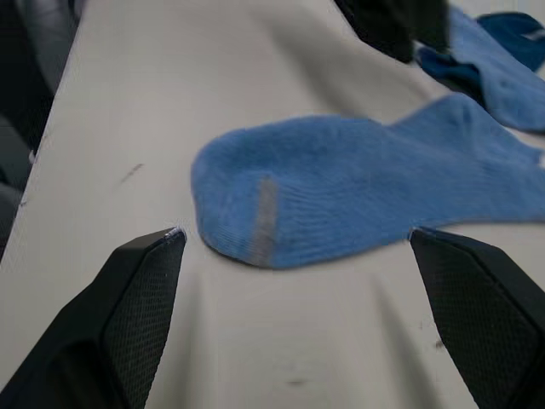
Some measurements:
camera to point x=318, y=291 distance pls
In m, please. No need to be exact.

0.13 meters

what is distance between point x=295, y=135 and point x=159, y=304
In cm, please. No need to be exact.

12 centimeters

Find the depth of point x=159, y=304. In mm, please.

81 millimeters

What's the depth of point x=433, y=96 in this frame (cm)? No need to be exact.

25 centimeters

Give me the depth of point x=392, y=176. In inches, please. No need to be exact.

7 inches

